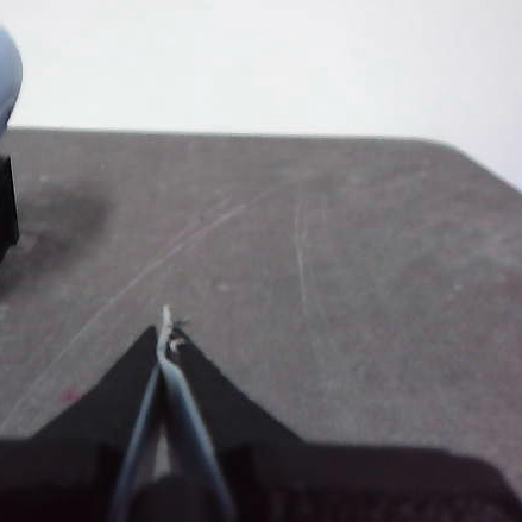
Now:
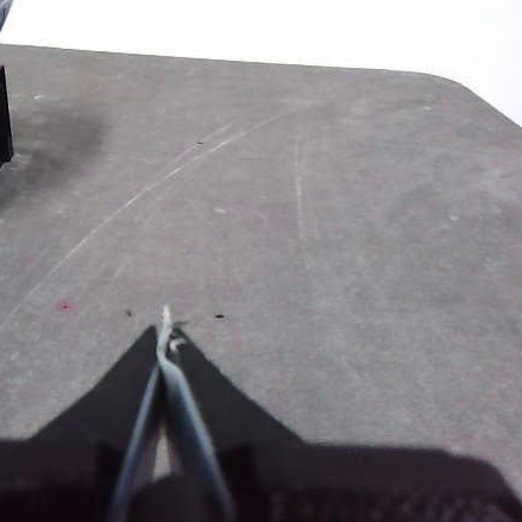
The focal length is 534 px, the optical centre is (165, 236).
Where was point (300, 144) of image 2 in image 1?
[300, 215]
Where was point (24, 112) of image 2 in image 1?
[29, 194]
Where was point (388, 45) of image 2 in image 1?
[381, 114]
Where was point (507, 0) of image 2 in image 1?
[494, 67]
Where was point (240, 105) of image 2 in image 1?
[240, 178]
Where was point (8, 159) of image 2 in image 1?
[14, 243]
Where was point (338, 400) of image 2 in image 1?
hidden
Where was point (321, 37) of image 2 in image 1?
[315, 109]
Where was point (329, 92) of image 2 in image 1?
[327, 161]
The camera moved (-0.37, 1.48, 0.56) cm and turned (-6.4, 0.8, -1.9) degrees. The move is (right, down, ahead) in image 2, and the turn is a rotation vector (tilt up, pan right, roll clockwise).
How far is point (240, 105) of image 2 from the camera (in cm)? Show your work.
Same point in image 1: (240, 178)
Lens distortion: small
With the camera's turn undone = (240, 178) rotated by (6.4, -0.8, 1.9) degrees = (237, 119)
Shift in y = 119 − 105 = 14 px
Pixels from centre = 119 − 236 = -117 px
Depth = (focal length × move down − pixels from centre × move ahead) ÷ shift = (534 × 1.48 − (-117) × 0.56) ÷ 14 = (790.32 − (-65.52)) ÷ 14 = 855.84 ÷ 14 = 61.1 cm
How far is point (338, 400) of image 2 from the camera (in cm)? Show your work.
Same point in image 1: hidden, so can't triangulate
Depth ≈ 26.9 cm
